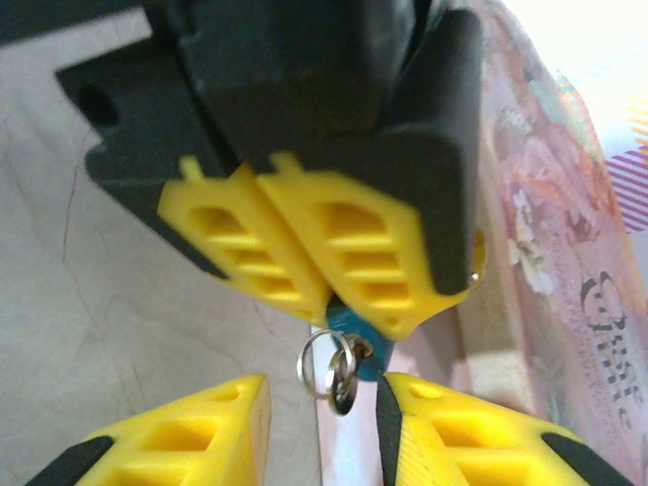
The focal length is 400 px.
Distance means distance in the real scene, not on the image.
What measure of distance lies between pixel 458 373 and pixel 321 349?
0.202 feet

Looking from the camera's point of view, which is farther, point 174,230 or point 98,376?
point 98,376

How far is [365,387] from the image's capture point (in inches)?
5.62

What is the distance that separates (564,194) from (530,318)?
82mm

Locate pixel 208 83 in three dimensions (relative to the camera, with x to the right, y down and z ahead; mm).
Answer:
(-10, -15, 36)

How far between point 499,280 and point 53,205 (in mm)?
129

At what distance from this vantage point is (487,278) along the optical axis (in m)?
0.110

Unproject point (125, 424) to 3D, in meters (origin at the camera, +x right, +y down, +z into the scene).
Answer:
(-0.034, 0.031, 0.069)

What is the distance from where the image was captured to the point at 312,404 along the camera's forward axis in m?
0.157

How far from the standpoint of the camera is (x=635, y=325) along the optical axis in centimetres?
18.7

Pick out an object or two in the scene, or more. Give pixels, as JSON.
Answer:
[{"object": "silver ring", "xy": [322, 362]}]

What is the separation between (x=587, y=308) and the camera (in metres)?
0.149

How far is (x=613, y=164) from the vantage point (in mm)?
436

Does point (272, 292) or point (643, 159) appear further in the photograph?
point (643, 159)

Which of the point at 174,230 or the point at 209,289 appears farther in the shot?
the point at 209,289

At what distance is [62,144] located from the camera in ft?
0.398

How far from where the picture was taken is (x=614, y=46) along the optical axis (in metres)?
0.416

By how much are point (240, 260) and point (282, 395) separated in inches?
3.76
